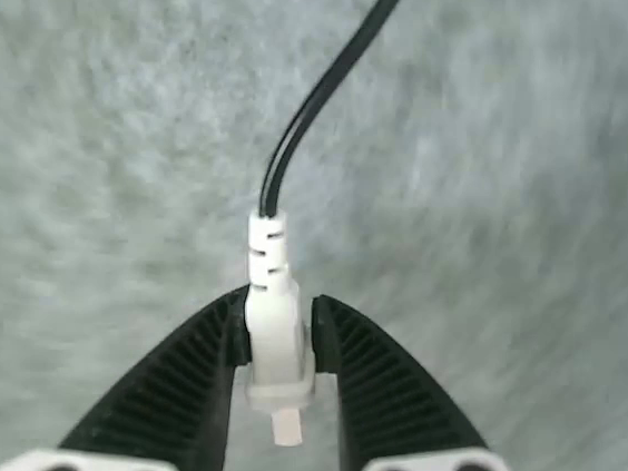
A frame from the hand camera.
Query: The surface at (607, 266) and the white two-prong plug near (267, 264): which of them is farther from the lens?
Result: Probably the surface at (607, 266).
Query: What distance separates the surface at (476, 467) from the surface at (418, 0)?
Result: It comes to 9.6 centimetres.
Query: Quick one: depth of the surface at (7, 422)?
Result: It's about 17.6 centimetres away.
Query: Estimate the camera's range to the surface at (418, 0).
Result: Approximately 11.4 centimetres.
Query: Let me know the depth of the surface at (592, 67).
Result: Roughly 12.0 centimetres from the viewpoint.
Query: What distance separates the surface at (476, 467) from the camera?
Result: That's 7.6 centimetres.
